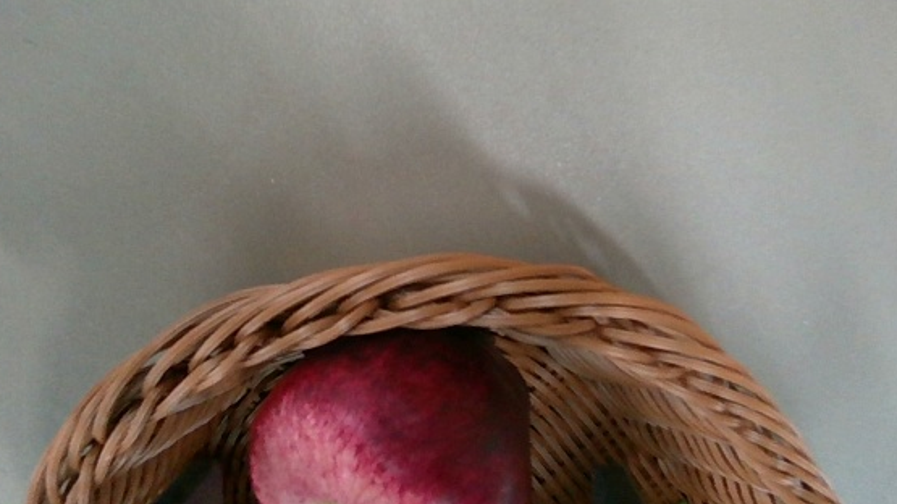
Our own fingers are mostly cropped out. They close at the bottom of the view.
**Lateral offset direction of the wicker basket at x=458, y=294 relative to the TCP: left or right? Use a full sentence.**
In this image, the wicker basket at x=458, y=294 sits on the gripper's right.

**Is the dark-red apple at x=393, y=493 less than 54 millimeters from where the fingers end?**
Yes.

